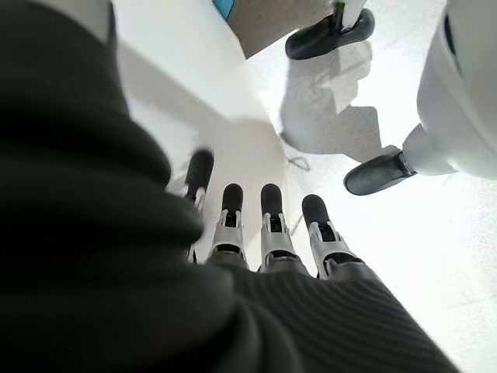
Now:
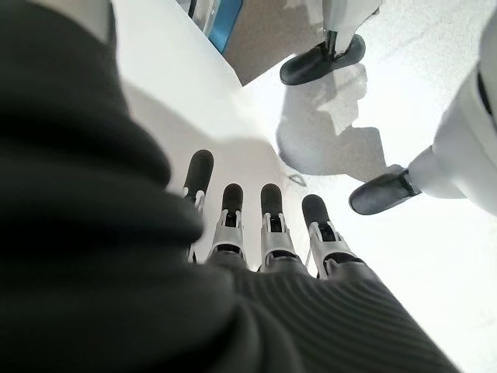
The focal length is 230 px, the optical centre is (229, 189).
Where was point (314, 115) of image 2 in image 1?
[316, 92]
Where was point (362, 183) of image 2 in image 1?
[358, 163]
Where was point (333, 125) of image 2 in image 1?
[335, 104]
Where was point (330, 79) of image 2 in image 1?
[335, 55]
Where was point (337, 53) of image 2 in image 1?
[344, 27]
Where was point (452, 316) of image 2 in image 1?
[434, 297]
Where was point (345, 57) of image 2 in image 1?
[353, 33]
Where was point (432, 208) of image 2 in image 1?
[424, 192]
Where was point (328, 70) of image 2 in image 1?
[335, 45]
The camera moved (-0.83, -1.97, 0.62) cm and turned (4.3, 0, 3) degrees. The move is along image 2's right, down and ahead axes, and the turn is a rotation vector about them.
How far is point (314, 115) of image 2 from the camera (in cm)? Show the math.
In image 1: (316, 92)
Lens distortion: small
With the camera's turn undone = (316, 92) rotated by (-4.3, 0, -3) degrees = (309, 108)
Parallax in y = 108 - 115 = -7 px, too small to triangulate
Depth by eye ≈ 56.2 cm
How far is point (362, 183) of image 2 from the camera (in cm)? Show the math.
In image 1: (358, 163)
Lens distortion: small
With the camera's turn undone = (358, 163) rotated by (-4.3, 0, -3) degrees = (356, 174)
Parallax in y = 174 - 183 = -9 px, too small to triangulate
Depth by eye ≈ 52.2 cm
